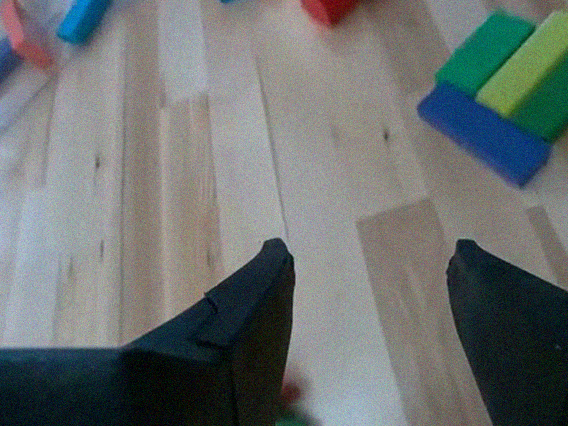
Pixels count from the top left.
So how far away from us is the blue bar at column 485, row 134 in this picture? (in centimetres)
24.1 cm
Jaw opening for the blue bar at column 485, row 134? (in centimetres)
2.6 cm
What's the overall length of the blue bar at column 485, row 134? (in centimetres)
7.7 cm
